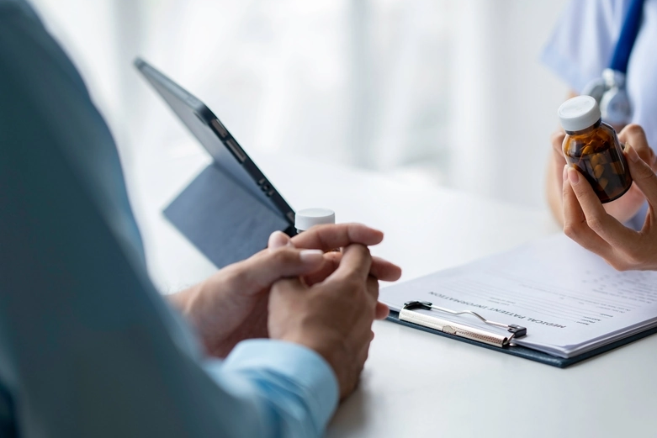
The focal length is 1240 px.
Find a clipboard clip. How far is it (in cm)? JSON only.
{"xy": [459, 329], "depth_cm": 94.2}
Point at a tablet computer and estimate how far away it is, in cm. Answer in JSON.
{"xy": [219, 142], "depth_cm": 103.3}
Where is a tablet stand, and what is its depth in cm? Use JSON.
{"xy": [223, 217], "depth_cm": 111.8}
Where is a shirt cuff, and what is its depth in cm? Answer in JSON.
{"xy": [292, 371], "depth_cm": 75.9}
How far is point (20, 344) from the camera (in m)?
0.640
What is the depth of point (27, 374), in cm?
64.1
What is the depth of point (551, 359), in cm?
90.2
